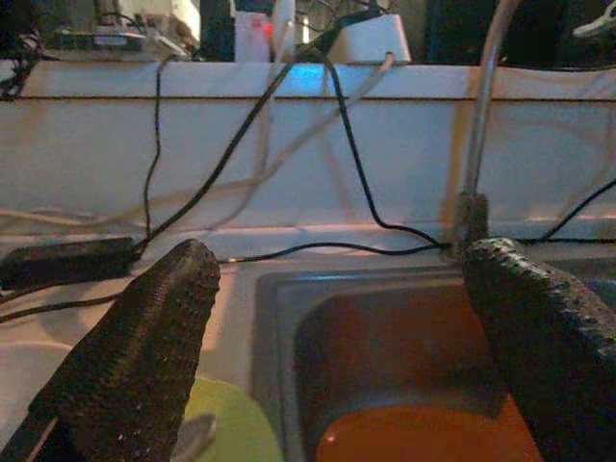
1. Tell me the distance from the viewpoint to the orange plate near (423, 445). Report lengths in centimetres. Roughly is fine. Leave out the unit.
40
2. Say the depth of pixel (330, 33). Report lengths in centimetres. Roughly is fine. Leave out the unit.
43
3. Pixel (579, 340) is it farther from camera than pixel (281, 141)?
no
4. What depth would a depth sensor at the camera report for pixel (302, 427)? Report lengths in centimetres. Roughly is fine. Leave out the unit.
25
